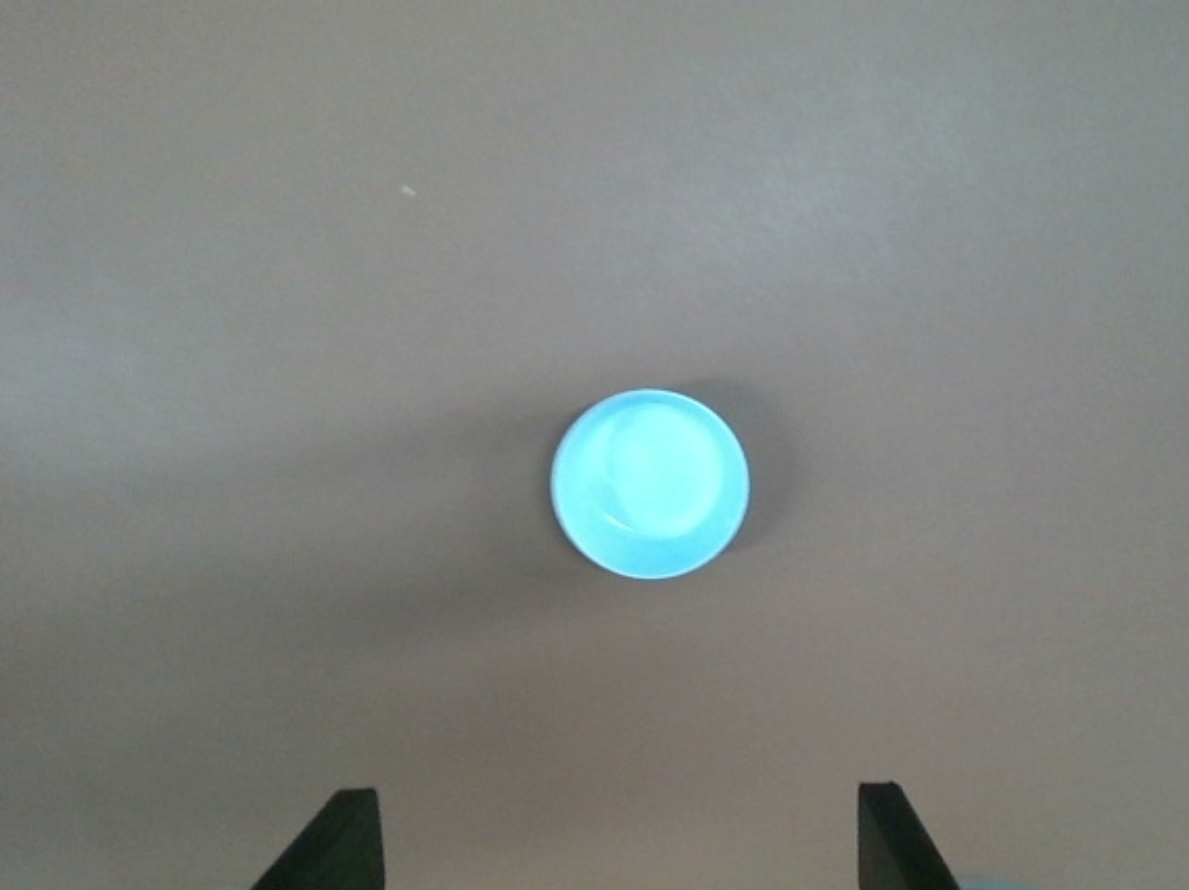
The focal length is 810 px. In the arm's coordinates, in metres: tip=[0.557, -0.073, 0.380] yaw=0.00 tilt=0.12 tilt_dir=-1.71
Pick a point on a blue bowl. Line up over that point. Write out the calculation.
Blue bowl: at (648, 464)
Spot straight below the gripper: (661, 461)
Offset right in the picture ≈ -0.009 m
Offset up in the picture ≈ -0.002 m
Picture right, in the arm's axes = (cos(yaw), sin(yaw)) = (cos(0.00), sin(0.00)) = (1.000, 0.000)
Picture up, in the arm's axes = (-sin(yaw), cos(yaw)) = (0.000, 1.000)
Move = offset right × picture right + offset up × picture up = -0.009 × (1.000, 0.000) + (-0.002) × (0.000, 1.000) = (-0.009, -0.002) m
Goal = tip + move = (0.557, -0.073) + (-0.009, -0.002) = (0.548, -0.075) m
Length of the move = √((-0.009)² + (-0.002)²) = 0.009 m
Lined up already (within 0.02 m)? 0.009 < 0.02, so yes
